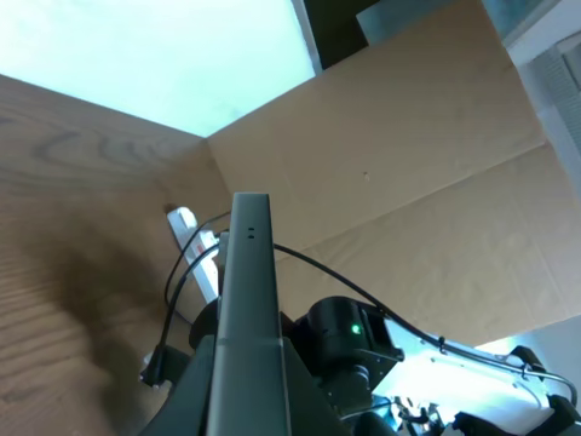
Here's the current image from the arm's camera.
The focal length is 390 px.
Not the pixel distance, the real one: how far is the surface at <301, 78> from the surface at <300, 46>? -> 19.6 centimetres.
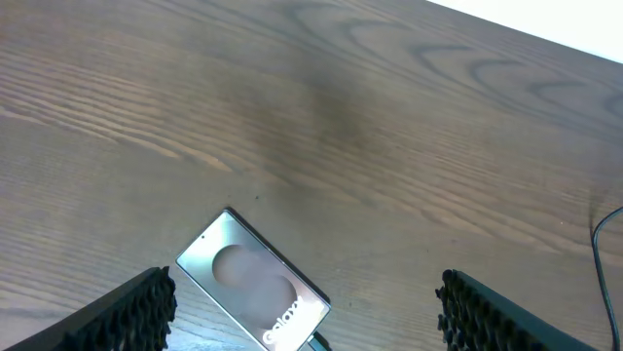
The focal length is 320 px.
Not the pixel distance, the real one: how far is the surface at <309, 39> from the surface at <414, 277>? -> 34.6 centimetres.
